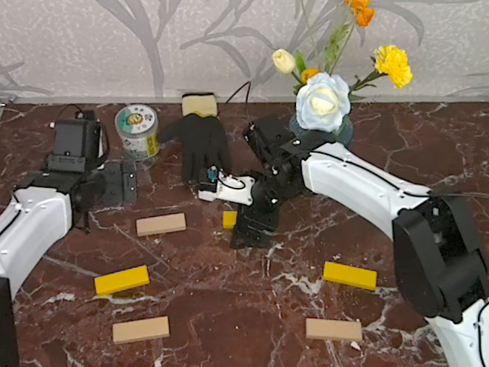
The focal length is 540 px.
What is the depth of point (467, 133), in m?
1.185
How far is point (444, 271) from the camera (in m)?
0.597
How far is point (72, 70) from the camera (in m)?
1.210
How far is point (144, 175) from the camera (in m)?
1.118
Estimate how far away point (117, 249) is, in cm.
99.9
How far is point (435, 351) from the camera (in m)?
0.878
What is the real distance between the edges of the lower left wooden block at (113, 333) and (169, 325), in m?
0.092
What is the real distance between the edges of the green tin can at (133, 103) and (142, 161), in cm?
12.1
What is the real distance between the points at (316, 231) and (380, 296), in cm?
16.1
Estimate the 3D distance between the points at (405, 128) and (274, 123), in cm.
47.0
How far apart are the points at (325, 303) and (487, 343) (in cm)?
33.4
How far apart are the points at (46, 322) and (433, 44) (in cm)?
94.4
